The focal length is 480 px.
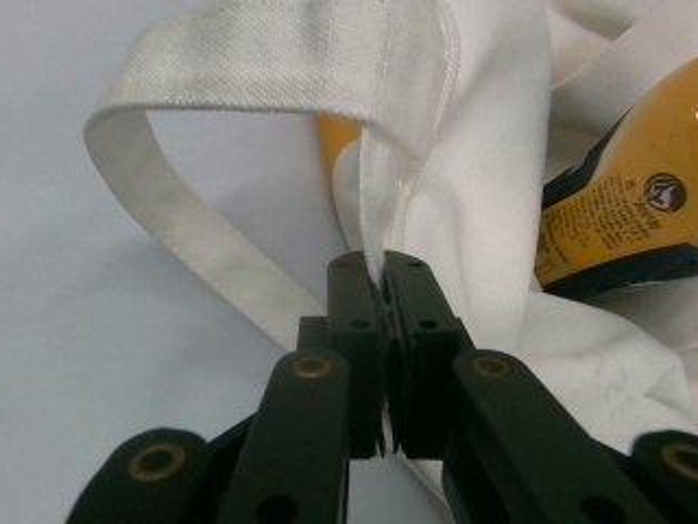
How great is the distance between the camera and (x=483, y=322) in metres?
0.151

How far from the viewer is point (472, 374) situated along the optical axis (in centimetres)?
7.3

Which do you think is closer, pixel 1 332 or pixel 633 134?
pixel 633 134

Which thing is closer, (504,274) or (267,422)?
(267,422)

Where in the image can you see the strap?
(195,219)

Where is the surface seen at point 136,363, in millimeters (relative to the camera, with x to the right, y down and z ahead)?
(-84, 40, 183)

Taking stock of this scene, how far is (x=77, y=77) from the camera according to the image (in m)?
0.212

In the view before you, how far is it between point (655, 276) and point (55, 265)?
0.714 ft

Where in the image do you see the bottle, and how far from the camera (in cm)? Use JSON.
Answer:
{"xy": [696, 186], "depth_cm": 12.1}

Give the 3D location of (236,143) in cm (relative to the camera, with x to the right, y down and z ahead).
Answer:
(-5.3, -5.6, 22.1)

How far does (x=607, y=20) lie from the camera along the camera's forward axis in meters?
0.208

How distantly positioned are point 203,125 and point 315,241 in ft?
0.250

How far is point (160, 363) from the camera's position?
185 millimetres

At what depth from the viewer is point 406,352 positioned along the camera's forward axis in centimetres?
8.1

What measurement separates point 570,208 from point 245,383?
0.138 metres

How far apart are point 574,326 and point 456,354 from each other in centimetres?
11.4

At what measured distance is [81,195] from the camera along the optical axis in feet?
0.646

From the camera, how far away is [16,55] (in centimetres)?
20.9

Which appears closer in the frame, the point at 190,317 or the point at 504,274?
the point at 504,274
